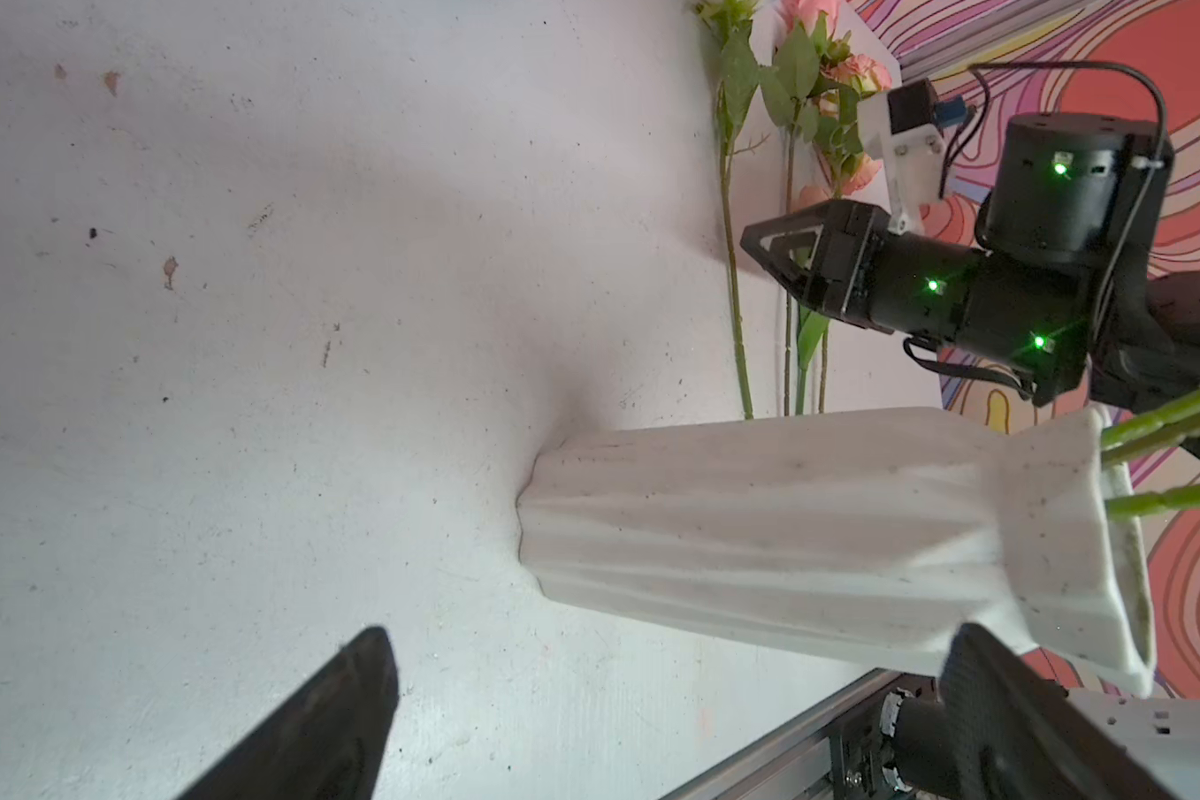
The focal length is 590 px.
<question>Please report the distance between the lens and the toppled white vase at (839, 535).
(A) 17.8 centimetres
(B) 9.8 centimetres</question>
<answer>A</answer>
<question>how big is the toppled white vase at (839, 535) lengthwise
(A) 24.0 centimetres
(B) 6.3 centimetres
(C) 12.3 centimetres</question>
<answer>A</answer>
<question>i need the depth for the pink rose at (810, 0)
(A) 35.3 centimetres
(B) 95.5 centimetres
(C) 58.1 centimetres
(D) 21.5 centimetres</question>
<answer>C</answer>
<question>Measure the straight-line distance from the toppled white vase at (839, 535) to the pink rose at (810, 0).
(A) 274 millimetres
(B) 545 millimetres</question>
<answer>B</answer>
